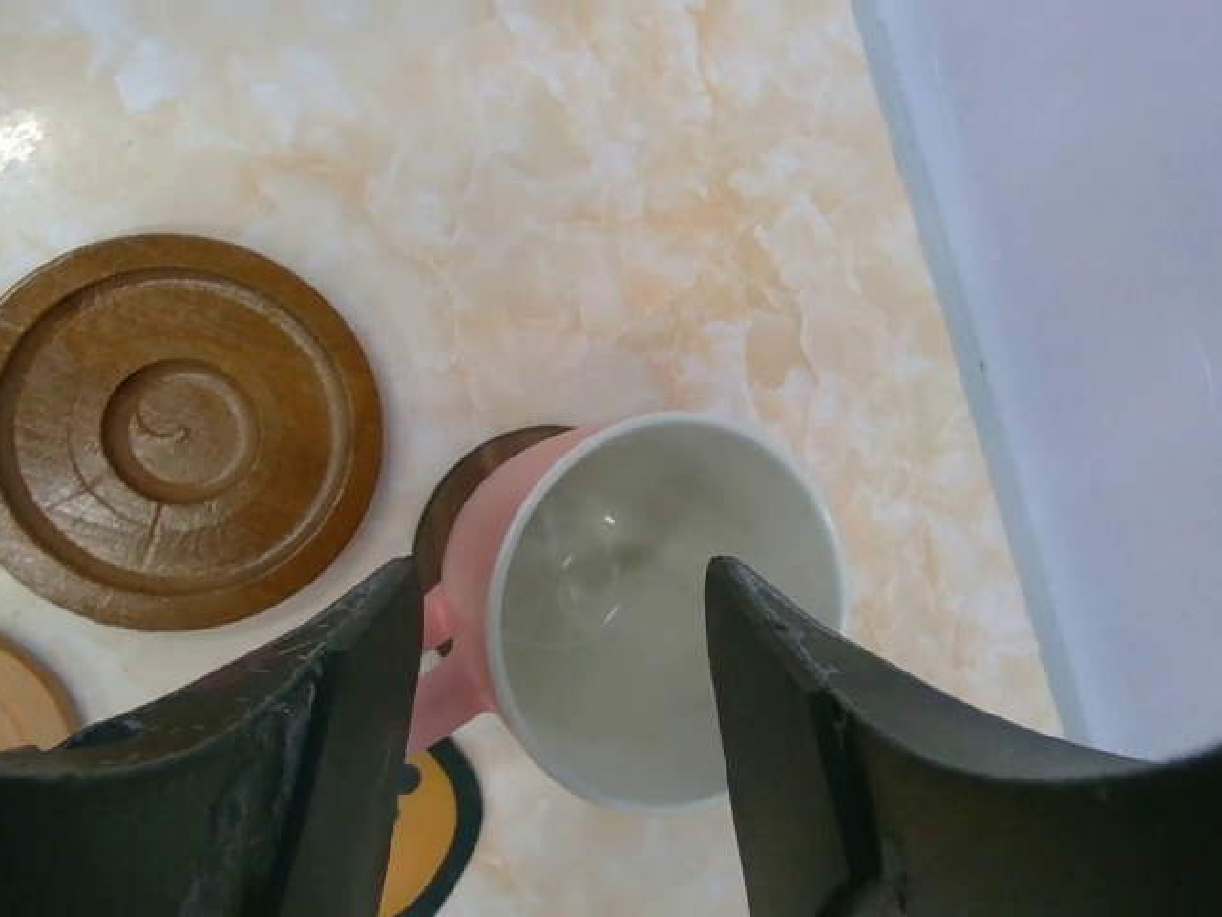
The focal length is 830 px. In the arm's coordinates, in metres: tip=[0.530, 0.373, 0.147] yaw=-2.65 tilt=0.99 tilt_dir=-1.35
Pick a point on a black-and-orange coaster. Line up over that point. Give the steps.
Black-and-orange coaster: pixel (436, 812)
Spot straight below the gripper: (429, 552)
Offset right in the picture ~ 0.003 m
Offset up in the picture ~ -0.081 m
Picture right, in the arm's axes = (cos(yaw), sin(yaw)) = (cos(-2.65), sin(-2.65)) = (-0.882, -0.472)
Picture up, in the arm's axes = (-sin(yaw), cos(yaw)) = (0.472, -0.882)
Move = offset right * picture right + offset up * picture up = 0.003 * (-0.882, -0.472) + (-0.081) * (0.472, -0.882) = (-0.041, 0.070) m
Goal = tip + move = (0.530, 0.373) + (-0.041, 0.070) = (0.489, 0.443) m
Length of the move = sqrt((-0.041)**2 + 0.070**2) = 0.081 m
Lined up to begin with (within 0.02 m)? 0.081 >= 0.02, so no
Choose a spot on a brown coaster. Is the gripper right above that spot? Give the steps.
Brown coaster: pixel (167, 415)
Spot straight below the gripper: (429, 552)
Offset right in the picture ~ -0.075 m
Offset up in the picture ~ 0.039 m
Picture right, in the arm's axes = (cos(yaw), sin(yaw)) = (cos(-2.65), sin(-2.65)) = (-0.882, -0.472)
Picture up, in the arm's axes = (-sin(yaw), cos(yaw)) = (0.472, -0.882)
Move = offset right * picture right + offset up * picture up = -0.075 * (-0.882, -0.472) + 0.039 * (0.472, -0.882) = (0.085, 0.001) m
Goal = tip + move = (0.530, 0.373) + (0.085, 0.001) = (0.615, 0.374) m
Length of the move = sqrt(0.085**2 + 0.001**2) = 0.085 m
Lined up (within 0.02 m)? 0.085 >= 0.02, so no
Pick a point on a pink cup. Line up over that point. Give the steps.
Pink cup: pixel (594, 524)
Spot straight below the gripper: (429, 552)
Offset right in the picture ~ 0.046 m
Offset up in the picture ~ 0.009 m
Picture right, in the arm's axes = (cos(yaw), sin(yaw)) = (cos(-2.65), sin(-2.65)) = (-0.882, -0.472)
Picture up, in the arm's axes = (-sin(yaw), cos(yaw)) = (0.472, -0.882)
Move = offset right * picture right + offset up * picture up = 0.046 * (-0.882, -0.472) + 0.009 * (0.472, -0.882) = (-0.036, -0.030) m
Goal = tip + move = (0.530, 0.373) + (-0.036, -0.030) = (0.494, 0.343) m
Length of the move = sqrt((-0.036)**2 + (-0.030)**2) = 0.047 m
Lined up to begin with (within 0.02 m)? 0.047 >= 0.02, so no
